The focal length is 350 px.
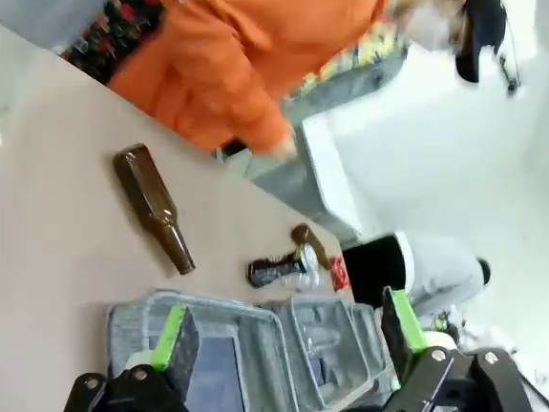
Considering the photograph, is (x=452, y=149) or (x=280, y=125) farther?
(x=452, y=149)

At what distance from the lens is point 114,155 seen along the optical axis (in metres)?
0.46

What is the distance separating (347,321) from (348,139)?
178.9 cm

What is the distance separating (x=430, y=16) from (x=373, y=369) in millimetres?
1012

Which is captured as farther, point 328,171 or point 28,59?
point 328,171

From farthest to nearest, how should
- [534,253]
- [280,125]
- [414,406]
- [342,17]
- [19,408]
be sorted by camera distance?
[534,253], [280,125], [342,17], [19,408], [414,406]

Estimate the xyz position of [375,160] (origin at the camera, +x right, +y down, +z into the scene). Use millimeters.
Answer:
(801, -361, 2649)

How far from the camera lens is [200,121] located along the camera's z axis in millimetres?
694

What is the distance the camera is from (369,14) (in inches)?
22.27

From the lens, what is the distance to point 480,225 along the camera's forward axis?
3.08 metres

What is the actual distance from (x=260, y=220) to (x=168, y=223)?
0.36 metres

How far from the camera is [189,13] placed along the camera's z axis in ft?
1.60

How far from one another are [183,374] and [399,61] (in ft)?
4.55

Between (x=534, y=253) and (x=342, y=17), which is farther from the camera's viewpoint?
(x=534, y=253)

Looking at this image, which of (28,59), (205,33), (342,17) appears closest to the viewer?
(28,59)

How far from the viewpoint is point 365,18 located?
1.866 ft

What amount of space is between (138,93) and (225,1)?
277 mm

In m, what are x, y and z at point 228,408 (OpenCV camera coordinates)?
(-0.069, 0.306, 0.457)

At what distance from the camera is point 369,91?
4.276ft

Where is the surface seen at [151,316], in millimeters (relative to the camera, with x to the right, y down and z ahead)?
(-152, 136, 394)

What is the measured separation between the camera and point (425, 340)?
9.8cm

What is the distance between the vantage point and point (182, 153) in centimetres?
62.7

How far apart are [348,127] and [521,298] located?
2453mm
